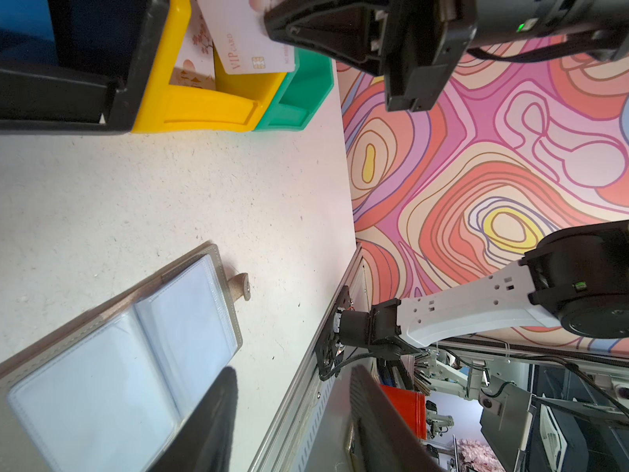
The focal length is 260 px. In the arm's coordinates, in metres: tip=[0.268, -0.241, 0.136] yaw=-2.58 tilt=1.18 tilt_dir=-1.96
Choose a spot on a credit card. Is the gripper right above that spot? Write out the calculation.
Credit card: pixel (253, 44)
Where the gripper would land: (98, 341)
Offset right in the picture ≈ 0.049 m
Offset up in the picture ≈ 0.178 m
Picture right, in the arm's axes = (cos(yaw), sin(yaw)) = (cos(-2.58), sin(-2.58)) = (-0.846, -0.533)
Picture up, in the arm's axes = (-sin(yaw), cos(yaw)) = (0.533, -0.846)
Move = offset right × picture right + offset up × picture up = 0.049 × (-0.846, -0.533) + 0.178 × (0.533, -0.846) = (0.053, -0.177) m
Target = tip + move = (0.268, -0.241) + (0.053, -0.177) = (0.321, -0.418) m
Distance to move = √(0.053² + (-0.177)²) = 0.185 m
Lined up (within 0.02 m)? 0.185 ≥ 0.02, so no
